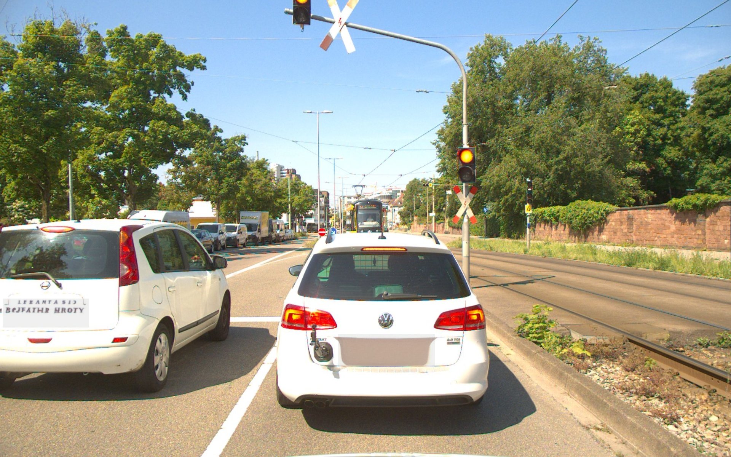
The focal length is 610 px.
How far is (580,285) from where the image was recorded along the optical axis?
46.2ft

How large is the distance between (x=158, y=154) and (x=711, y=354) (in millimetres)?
32694

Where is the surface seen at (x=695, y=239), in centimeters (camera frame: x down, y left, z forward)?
(62, -1415, 2681)

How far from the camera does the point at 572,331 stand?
320 inches

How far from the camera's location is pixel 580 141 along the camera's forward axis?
165 ft

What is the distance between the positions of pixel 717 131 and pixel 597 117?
33.7m

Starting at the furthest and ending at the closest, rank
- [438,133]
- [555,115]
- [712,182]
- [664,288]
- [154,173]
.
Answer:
[712,182] > [438,133] > [555,115] > [154,173] > [664,288]

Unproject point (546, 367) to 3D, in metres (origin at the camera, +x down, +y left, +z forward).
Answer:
(1.46, -1.89, 6.62)

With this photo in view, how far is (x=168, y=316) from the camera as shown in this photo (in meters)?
5.78

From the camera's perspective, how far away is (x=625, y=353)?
24.2 feet

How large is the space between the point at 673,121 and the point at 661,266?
68646 millimetres

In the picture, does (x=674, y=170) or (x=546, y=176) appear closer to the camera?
(x=546, y=176)

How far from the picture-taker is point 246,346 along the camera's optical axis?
309 inches

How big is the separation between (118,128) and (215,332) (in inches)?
1149

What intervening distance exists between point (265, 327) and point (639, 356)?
521 cm

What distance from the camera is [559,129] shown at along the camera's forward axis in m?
51.5

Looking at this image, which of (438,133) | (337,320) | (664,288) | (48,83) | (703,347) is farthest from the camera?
(438,133)

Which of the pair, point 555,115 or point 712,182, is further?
point 712,182

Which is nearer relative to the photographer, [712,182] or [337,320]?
[337,320]

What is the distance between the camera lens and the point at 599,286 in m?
13.6

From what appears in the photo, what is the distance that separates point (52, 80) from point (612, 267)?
21.6 metres

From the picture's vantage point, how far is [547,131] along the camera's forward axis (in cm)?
4981

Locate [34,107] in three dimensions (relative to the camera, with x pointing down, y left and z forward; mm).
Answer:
(-4326, 13031, 23790)
